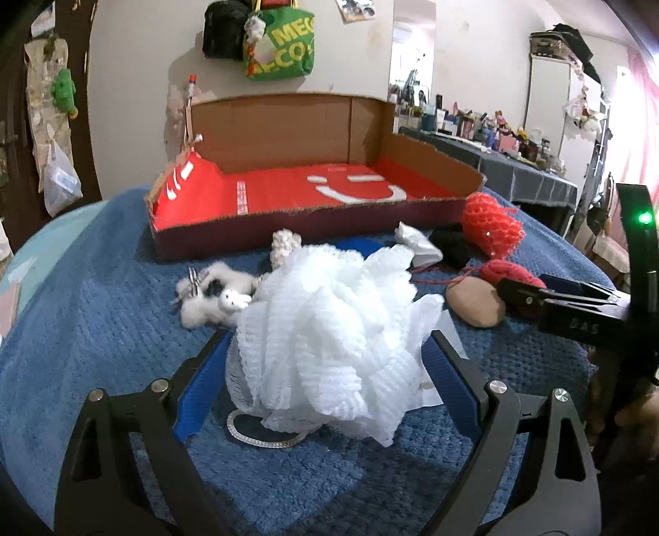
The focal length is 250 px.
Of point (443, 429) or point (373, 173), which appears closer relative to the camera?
point (443, 429)

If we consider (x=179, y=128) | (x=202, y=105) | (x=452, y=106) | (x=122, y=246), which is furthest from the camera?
(x=452, y=106)

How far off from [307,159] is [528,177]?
3.688 feet

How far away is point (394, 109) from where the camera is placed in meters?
0.39

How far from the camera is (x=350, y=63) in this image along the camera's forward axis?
1.03m

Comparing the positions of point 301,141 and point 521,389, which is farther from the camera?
point 301,141

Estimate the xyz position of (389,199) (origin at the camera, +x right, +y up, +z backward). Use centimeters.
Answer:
(8.4, 8.7, -33.2)

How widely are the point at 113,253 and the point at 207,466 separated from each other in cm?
23.8

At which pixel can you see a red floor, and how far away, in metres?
(274,191), 0.331 metres

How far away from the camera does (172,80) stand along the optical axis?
0.85 meters

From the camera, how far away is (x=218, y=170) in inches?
15.13

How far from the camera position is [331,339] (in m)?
0.09

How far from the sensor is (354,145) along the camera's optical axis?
0.44 m

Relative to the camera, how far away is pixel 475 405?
0.06 meters

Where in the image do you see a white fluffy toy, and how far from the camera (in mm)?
(209, 297), 158 mm

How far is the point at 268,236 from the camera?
21.1 cm

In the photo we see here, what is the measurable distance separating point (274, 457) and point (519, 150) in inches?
74.62

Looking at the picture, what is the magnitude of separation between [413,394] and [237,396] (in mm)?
77

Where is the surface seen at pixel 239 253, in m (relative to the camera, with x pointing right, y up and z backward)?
(-0.078, 0.008, -0.216)

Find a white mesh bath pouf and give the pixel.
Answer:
[329, 329]
